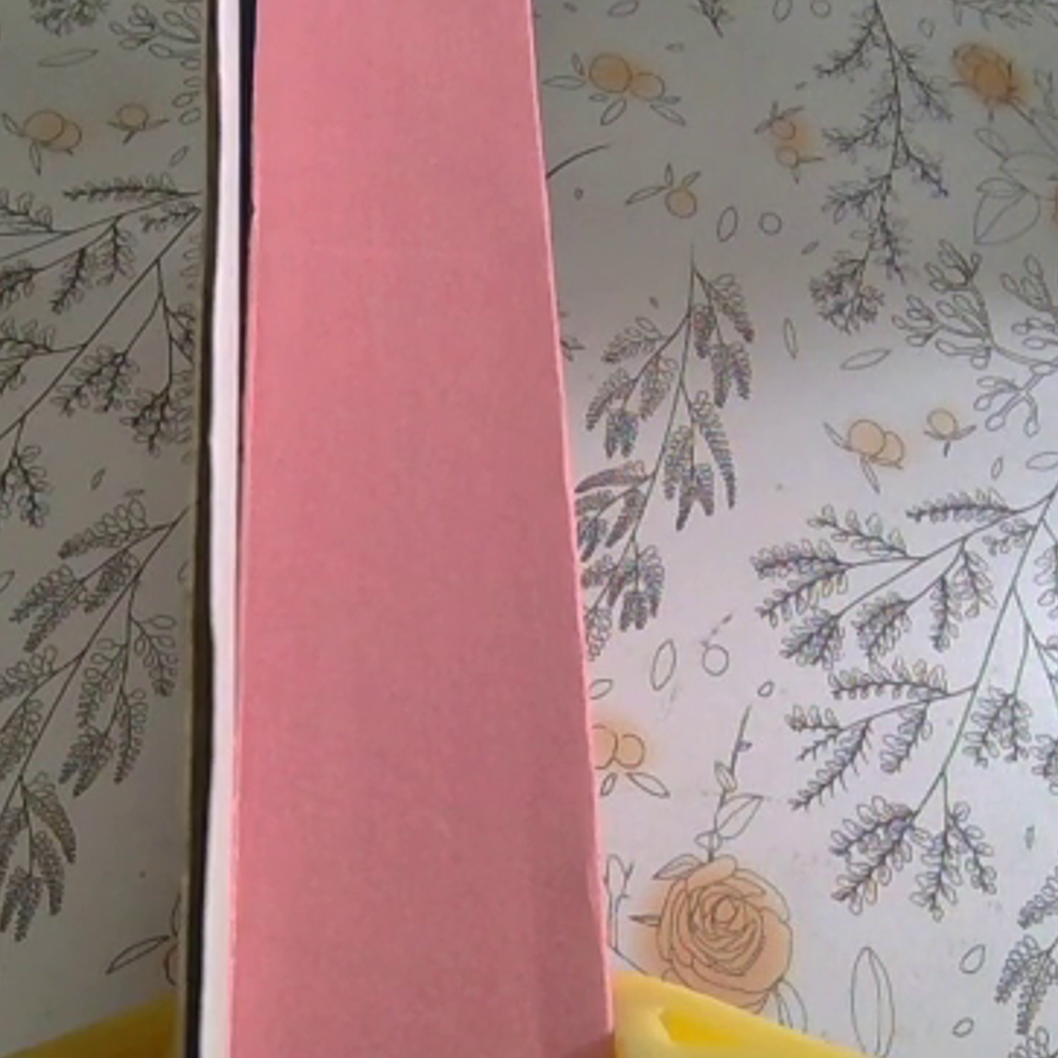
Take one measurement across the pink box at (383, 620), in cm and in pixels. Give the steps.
Physical size ≈ 2.6 cm
Endpoints: (237, 620), (578, 620)
Size in the image = 578 - 237 = 341 px
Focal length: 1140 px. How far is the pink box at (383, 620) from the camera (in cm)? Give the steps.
Distance = focal length · physical size / size in the image = 1140 · 2.6 / 341 = 8.7 cm
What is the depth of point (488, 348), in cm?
9.4
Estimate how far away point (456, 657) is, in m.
0.084
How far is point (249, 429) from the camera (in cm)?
8.9
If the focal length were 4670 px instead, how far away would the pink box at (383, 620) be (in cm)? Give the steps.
Distance = focal length · physical size / size in the image = 4670 · 2.6 / 341 = 35.6 cm
